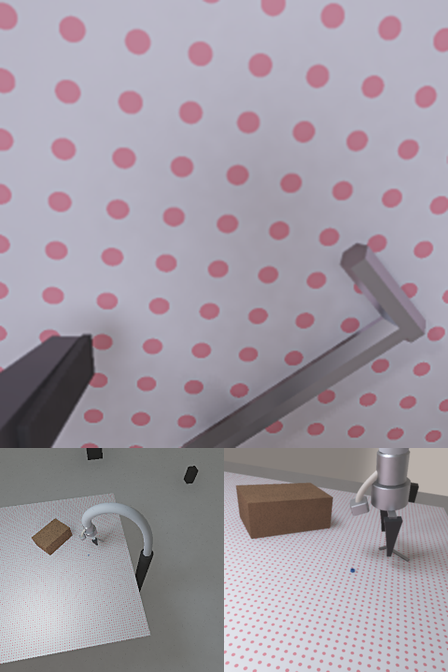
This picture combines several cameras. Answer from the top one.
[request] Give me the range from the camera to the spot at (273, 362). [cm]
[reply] 14.6 centimetres
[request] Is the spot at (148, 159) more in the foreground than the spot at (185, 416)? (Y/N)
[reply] Y
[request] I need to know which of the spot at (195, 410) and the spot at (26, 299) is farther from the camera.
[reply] the spot at (195, 410)
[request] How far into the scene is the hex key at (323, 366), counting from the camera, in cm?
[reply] 14.1 centimetres
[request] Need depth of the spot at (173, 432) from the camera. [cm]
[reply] 15.6 centimetres
